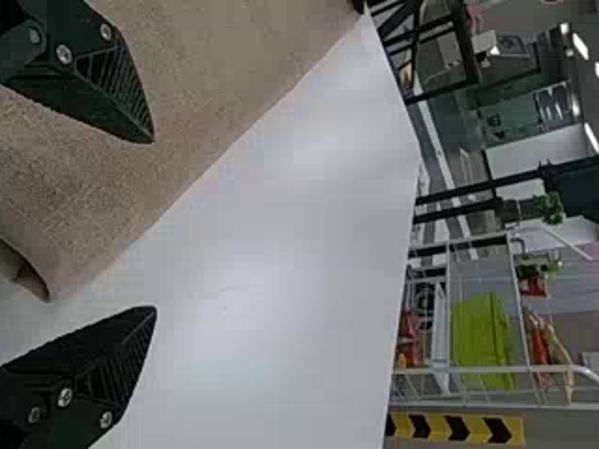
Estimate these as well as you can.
farther of the surface at (470, 335) and the surface at (371, 363)	The surface at (470, 335).
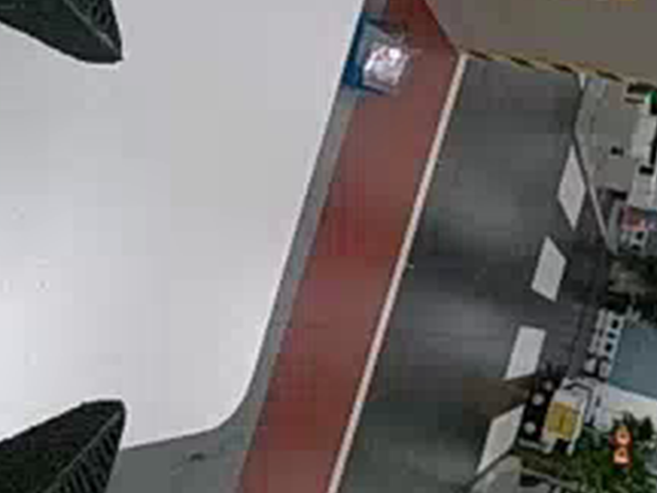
farther of the surface at (442, 71) and the surface at (509, 25)	The surface at (442, 71).
